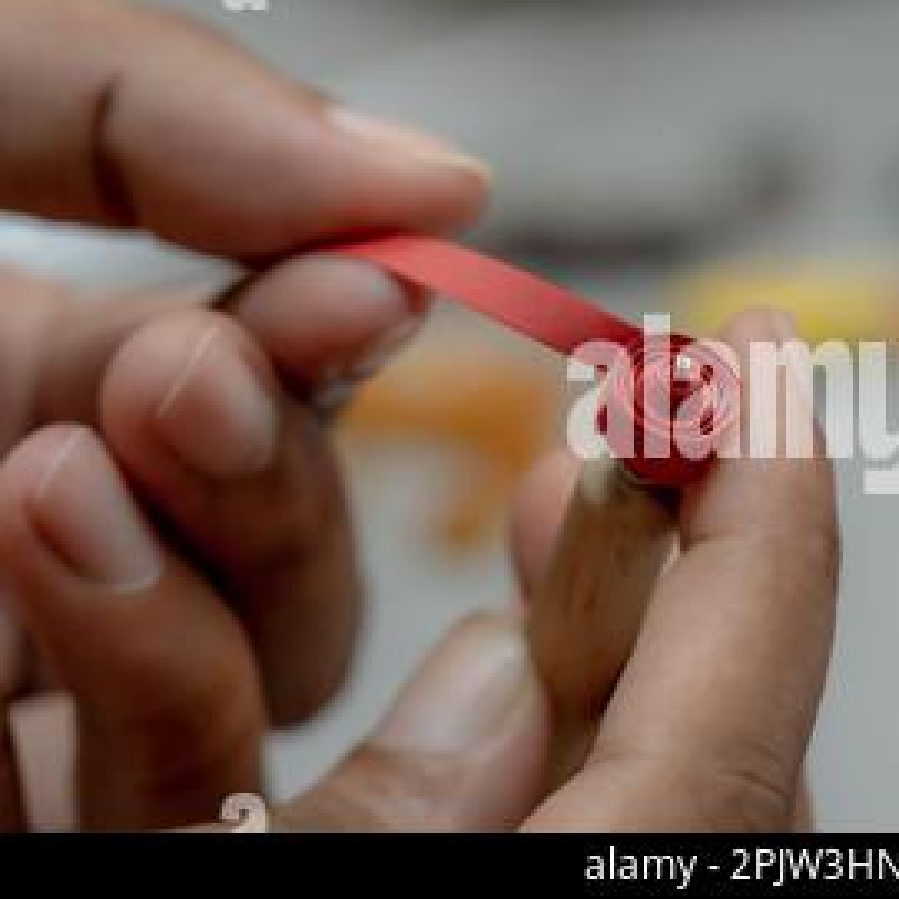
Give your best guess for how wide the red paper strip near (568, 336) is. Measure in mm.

5 mm

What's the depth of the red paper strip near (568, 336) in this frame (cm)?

25.5 cm

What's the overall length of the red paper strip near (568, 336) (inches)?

1.7 in

